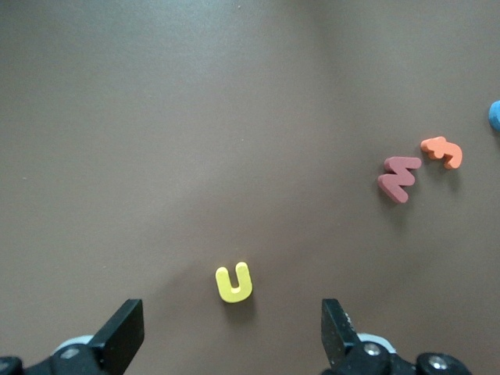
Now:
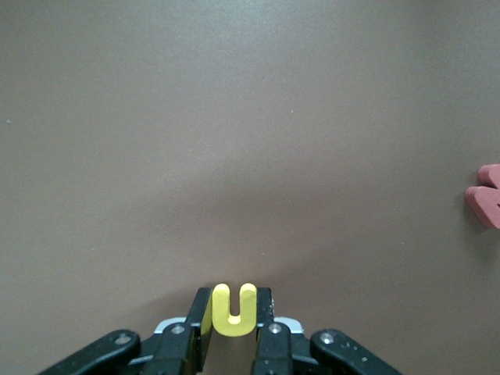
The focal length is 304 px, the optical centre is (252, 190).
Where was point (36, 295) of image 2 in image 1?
[63, 310]
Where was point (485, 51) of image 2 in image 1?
[373, 77]
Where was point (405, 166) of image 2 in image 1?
[330, 167]
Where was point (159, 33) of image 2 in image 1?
[133, 95]
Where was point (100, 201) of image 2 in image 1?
[105, 228]
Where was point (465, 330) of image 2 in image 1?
[393, 281]
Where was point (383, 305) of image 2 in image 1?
[331, 272]
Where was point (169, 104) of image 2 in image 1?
[149, 147]
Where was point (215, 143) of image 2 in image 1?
[187, 171]
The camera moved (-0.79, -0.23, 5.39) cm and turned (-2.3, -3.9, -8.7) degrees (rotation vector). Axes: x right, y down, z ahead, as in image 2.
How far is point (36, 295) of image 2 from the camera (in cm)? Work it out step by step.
Same point in image 1: (63, 310)
Lens distortion: small
Corrected for the turn = (63, 310) rotated by (2.3, 3.9, 8.7) degrees = (79, 265)
Parallax in x = 79 - 36 = 43 px
Pixels from centre = 79 - 252 = -173 px
Depth = (focal length × move right - pixels from centre × move ahead) / parallax = (304 × (-0.79) - (-173) × 5.39) / 43 = (-240.16 - (-932.47)) / 43 = 692.31 / 43 = 16.1 cm
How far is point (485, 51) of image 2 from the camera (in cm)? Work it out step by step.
Same point in image 1: (373, 77)
Lens distortion: small
Corrected for the turn = (373, 77) rotated by (2.3, 3.9, 8.7) degrees = (417, 81)
Parallax in x = 417 - 485 = -68 px
Pixels from centre = 417 - 252 = 165 px
Depth = (focal length × move right - pixels from centre × move ahead) / parallax = (304 × (-0.79) - 165 × 5.39) / (-68) = (-240.16 - 889.35) / (-68) = -1129.51 / (-68) = 16.6 cm
